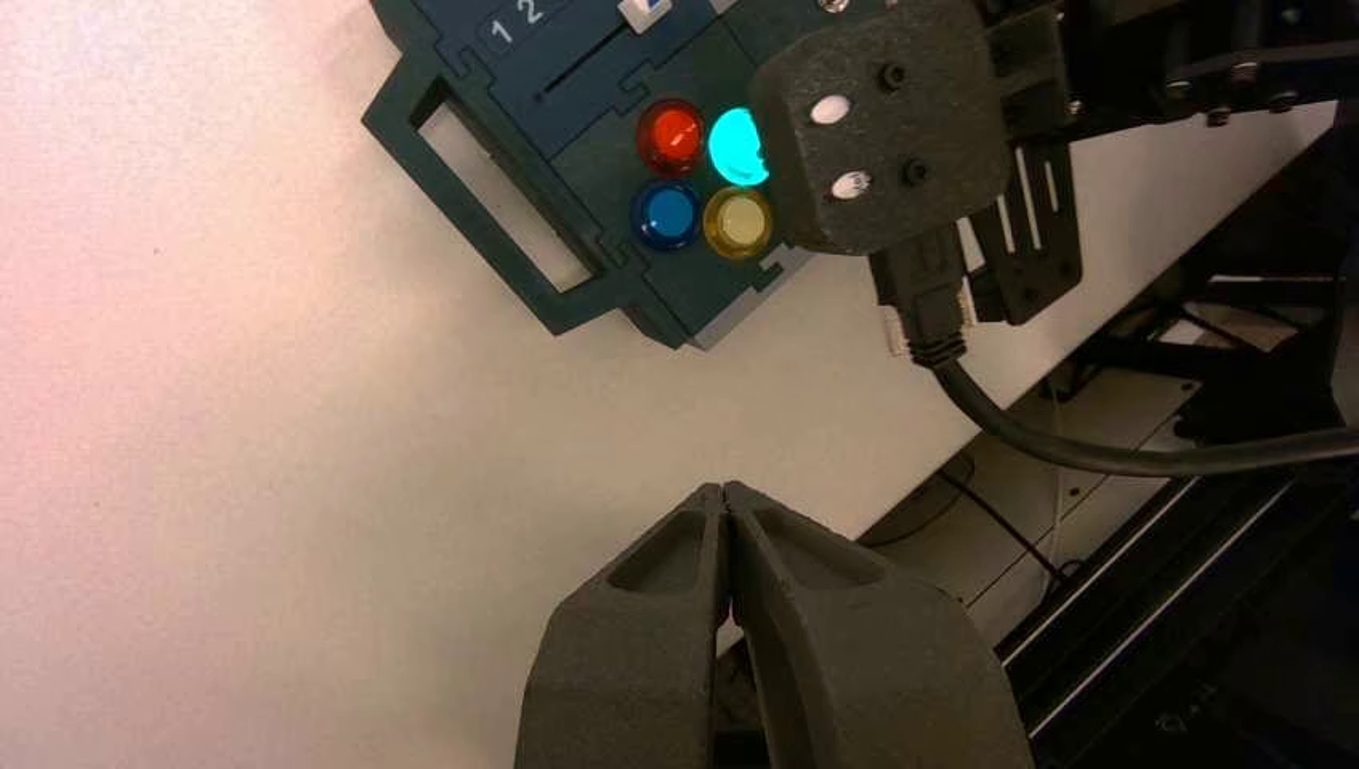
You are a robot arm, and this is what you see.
Give the depth of the blue button at column 667, row 201 relative to the camera.
30.0 cm
Tell me how wide the blue button at column 667, row 201 is.
2.8 cm
How wide do my fingers need to spread to hold the red button at column 672, row 120?
2.8 cm
